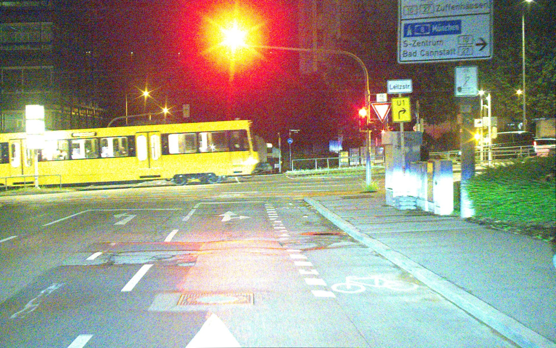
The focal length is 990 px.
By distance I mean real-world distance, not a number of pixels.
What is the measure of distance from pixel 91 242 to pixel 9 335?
9489mm

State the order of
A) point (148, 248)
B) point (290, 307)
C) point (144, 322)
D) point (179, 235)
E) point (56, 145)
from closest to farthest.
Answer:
point (144, 322) → point (290, 307) → point (148, 248) → point (179, 235) → point (56, 145)

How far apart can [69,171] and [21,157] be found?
9.26 ft

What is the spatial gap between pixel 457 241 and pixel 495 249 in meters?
1.32

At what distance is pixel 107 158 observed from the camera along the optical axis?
182ft

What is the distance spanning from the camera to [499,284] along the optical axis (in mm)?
10825

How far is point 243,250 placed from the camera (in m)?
16.0

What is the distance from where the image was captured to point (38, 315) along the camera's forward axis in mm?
9648

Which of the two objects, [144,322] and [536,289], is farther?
[536,289]

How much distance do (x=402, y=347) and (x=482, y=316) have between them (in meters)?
1.48

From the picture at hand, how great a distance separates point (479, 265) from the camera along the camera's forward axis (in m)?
12.6

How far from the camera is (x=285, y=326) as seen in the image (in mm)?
8936

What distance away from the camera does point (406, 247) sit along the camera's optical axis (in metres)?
15.1

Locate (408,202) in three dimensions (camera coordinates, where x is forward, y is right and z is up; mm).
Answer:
(23796, 3169, -758)

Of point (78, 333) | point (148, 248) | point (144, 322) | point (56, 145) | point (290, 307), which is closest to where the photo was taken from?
point (78, 333)

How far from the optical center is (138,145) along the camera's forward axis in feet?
182

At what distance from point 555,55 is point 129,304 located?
71742mm

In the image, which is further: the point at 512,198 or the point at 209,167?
the point at 209,167

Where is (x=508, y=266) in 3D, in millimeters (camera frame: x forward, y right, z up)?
(12227, 2858, -1180)

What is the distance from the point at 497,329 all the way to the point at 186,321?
2817 millimetres

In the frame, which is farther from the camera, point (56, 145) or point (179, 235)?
point (56, 145)

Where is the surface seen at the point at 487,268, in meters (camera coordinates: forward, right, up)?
(12.26, 2.61, -1.20)

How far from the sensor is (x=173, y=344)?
812 cm
